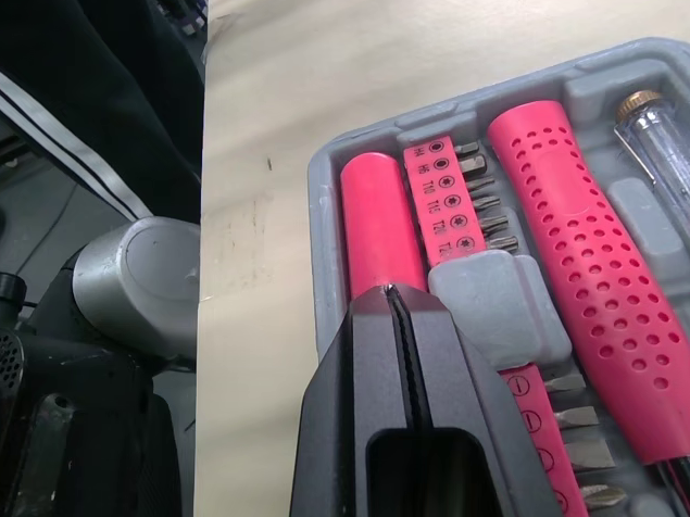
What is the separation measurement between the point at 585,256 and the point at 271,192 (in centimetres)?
12.0

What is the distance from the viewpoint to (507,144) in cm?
12.8

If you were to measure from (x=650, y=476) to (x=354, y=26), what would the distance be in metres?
0.224

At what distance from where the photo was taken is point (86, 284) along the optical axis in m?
0.254

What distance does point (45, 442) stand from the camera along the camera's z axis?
0.173m

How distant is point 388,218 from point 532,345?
5.2 cm

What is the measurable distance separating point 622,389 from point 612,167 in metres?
0.066

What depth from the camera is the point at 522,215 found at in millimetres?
123

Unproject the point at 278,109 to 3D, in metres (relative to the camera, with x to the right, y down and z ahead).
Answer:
(-0.032, -0.073, 0.208)

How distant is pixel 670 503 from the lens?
0.269ft

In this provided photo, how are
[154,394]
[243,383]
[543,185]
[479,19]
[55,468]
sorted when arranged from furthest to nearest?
[154,394] → [479,19] → [55,468] → [243,383] → [543,185]

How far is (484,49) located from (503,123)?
73mm

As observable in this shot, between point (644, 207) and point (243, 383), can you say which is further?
point (243, 383)

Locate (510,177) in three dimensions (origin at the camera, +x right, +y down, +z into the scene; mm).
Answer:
(49, -24, 127)

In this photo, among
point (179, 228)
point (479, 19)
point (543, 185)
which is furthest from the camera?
point (179, 228)

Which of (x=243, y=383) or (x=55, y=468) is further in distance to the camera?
(x=55, y=468)

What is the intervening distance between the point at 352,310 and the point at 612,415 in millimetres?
62

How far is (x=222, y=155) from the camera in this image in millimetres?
202

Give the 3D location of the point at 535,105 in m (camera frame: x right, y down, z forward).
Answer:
(0.058, -0.047, 0.130)

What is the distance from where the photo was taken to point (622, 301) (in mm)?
95

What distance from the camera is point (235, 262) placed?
0.165 meters

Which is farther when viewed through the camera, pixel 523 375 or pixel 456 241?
pixel 456 241

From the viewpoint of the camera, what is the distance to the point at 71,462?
6.89 inches
